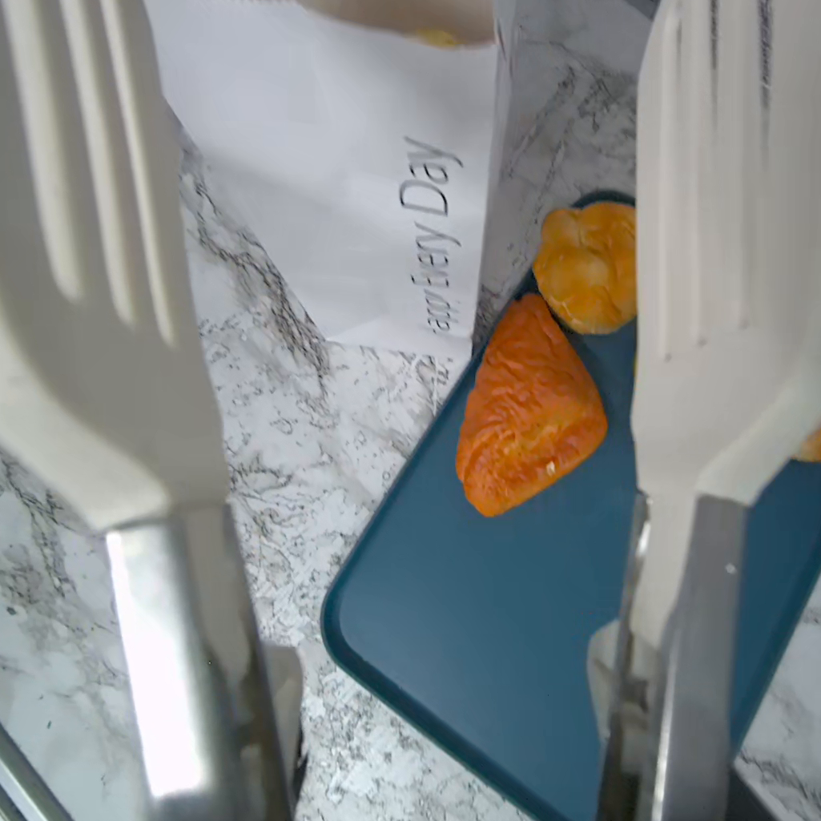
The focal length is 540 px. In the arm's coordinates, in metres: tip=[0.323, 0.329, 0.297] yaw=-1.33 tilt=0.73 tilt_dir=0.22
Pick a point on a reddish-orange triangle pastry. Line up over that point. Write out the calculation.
Reddish-orange triangle pastry: pixel (533, 427)
Going straight down, the gripper lands at: (459, 597)
Offset right in the image ≈ 0.047 m
Offset up in the image ≈ 0.101 m
Image right, in the arm's axes = (cos(yaw), sin(yaw)) = (cos(-1.33), sin(-1.33)) = (0.238, -0.971)
Image up, in the arm's axes = (-sin(yaw), cos(yaw)) = (0.971, 0.238)
Move = offset right × image right + offset up × image up = 0.047 × (0.238, -0.971) + 0.101 × (0.971, 0.238) = (0.109, -0.022) m
Target = tip + move = (0.323, 0.329) + (0.109, -0.022) = (0.432, 0.307) m
Distance to move = √(0.109² + (-0.022)²) = 0.111 m
Already lined up (within 0.02 m)? 0.111 ≥ 0.02, so no
